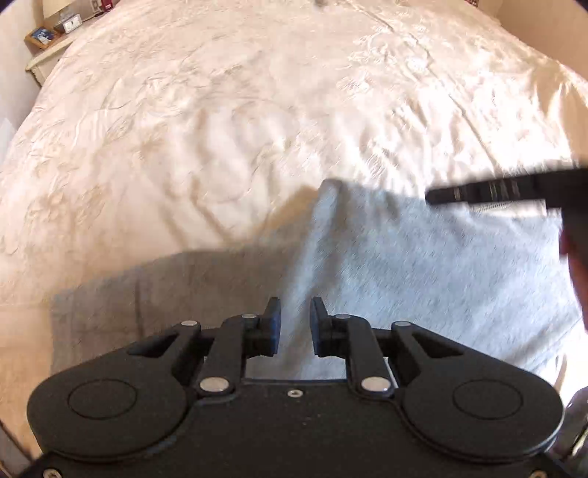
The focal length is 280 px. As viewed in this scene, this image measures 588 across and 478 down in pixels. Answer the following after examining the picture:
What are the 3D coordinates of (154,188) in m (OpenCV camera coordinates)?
(-0.150, -0.054, 0.258)

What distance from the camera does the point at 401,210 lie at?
0.823ft

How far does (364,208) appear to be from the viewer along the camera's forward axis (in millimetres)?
243

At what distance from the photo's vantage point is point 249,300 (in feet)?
0.655

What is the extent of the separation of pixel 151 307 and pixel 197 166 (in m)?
0.156

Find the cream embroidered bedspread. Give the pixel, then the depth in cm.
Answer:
(219, 110), 31.0 cm

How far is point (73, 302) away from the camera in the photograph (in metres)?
0.176

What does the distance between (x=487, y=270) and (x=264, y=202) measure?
0.236 m

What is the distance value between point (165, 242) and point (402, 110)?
337 mm

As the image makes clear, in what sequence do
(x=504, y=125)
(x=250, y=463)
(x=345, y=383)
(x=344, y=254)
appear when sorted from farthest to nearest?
(x=504, y=125)
(x=344, y=254)
(x=345, y=383)
(x=250, y=463)

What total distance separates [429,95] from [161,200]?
0.410 meters

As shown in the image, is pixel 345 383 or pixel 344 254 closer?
pixel 345 383

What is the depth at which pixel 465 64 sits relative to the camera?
0.440 metres

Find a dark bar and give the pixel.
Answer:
[488, 191]

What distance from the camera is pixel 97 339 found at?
166mm

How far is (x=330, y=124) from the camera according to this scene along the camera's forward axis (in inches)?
12.04

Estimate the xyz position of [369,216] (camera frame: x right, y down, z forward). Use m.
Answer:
(0.065, -0.021, 0.240)

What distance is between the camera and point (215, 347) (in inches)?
3.07
